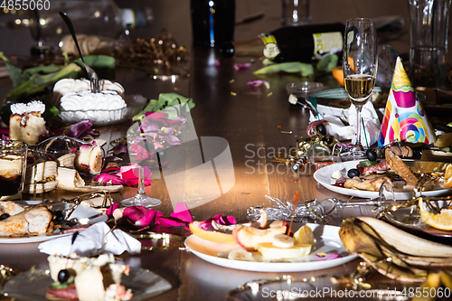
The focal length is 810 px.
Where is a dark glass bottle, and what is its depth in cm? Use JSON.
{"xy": [292, 43], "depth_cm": 216.1}
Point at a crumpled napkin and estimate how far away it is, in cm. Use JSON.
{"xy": [93, 242], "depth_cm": 101.2}
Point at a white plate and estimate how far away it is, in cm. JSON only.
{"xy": [306, 265], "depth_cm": 95.8}
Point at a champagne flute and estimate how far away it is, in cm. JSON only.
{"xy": [359, 67], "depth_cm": 130.3}
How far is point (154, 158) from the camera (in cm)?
138.9
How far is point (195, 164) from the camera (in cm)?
136.0
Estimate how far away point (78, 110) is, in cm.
156.7
